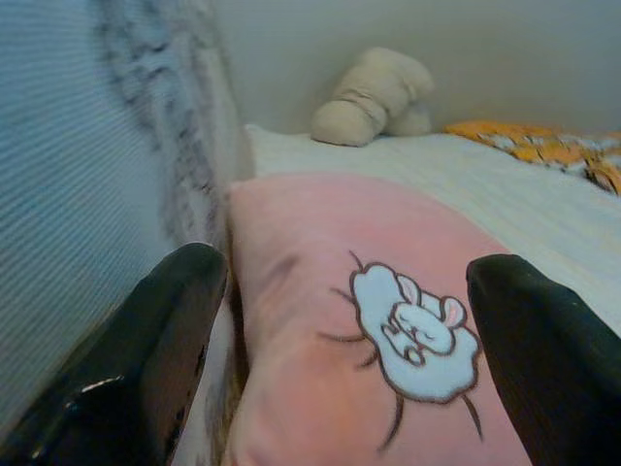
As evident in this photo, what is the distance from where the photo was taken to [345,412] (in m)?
0.18

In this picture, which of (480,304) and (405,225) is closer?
(480,304)

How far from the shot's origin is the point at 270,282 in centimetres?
26.8

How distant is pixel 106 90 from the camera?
11.3cm

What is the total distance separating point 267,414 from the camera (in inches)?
7.27

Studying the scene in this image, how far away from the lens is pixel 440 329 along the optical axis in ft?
0.73

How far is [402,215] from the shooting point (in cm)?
34.9

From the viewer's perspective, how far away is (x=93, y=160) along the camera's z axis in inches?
3.86

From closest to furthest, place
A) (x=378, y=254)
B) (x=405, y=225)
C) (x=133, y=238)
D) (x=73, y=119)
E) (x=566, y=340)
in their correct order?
(x=566, y=340)
(x=73, y=119)
(x=133, y=238)
(x=378, y=254)
(x=405, y=225)

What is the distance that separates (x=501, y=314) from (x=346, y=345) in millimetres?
127

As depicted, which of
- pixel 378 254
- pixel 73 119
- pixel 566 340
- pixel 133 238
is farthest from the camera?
pixel 378 254

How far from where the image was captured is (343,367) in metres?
0.19

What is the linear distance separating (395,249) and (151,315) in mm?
233

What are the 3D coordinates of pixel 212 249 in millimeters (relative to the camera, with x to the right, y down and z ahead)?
(-25, 4, 98)

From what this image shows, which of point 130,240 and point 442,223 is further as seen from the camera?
point 442,223

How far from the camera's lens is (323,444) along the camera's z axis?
0.17 metres

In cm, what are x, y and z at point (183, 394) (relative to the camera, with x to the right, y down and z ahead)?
(-2.5, 3.1, 7.6)

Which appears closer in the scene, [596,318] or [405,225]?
[596,318]

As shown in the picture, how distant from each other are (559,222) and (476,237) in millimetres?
477

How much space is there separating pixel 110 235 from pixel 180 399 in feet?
0.16

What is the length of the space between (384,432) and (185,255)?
0.434 feet

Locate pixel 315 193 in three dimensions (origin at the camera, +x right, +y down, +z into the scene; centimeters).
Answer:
(0.2, -3.9, 38.8)

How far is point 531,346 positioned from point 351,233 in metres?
0.23
